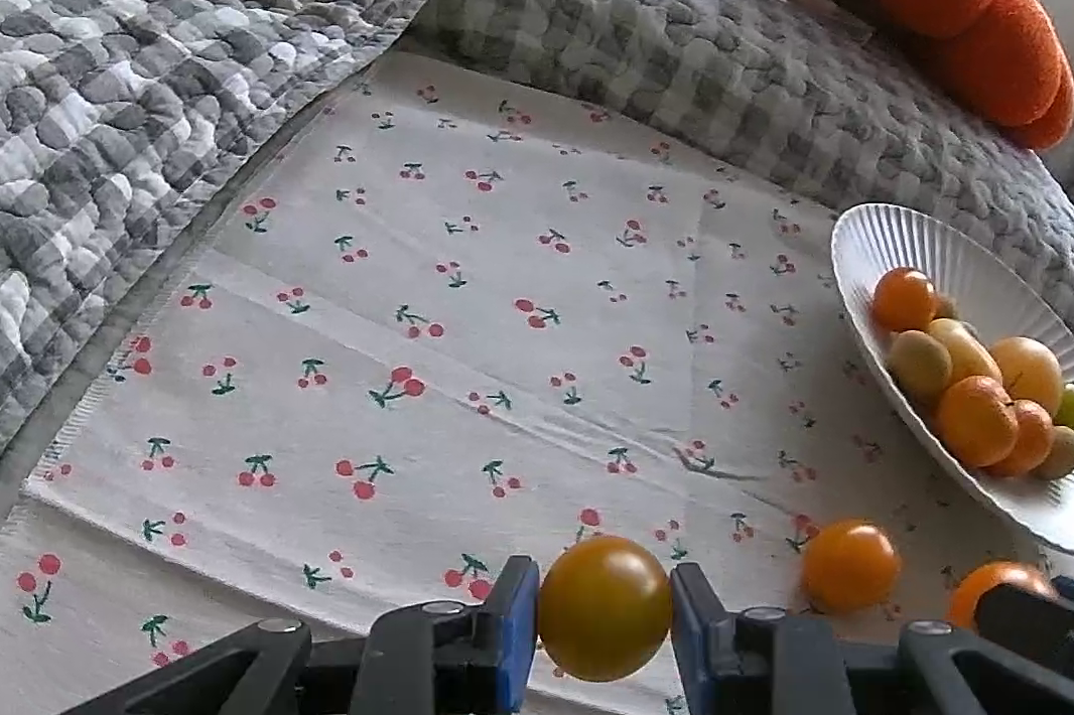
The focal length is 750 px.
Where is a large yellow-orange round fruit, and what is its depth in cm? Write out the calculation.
Location: (605, 608)
Edge pixels: (604, 536), (604, 681)
Size in pixels = 681 - 536 = 145 px
True size ≈ 2.9 cm
Distance = focal length · true size / size in pixels = 750 · 2.9 / 145 = 15.0 cm
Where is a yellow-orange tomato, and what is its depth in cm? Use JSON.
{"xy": [851, 568], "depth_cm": 23.9}
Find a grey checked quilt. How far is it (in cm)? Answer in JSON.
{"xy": [28, 118], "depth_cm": 16.6}
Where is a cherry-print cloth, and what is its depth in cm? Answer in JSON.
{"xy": [487, 322], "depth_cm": 26.8}
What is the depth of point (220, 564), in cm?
17.7
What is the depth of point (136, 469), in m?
0.18
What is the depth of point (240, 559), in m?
0.18
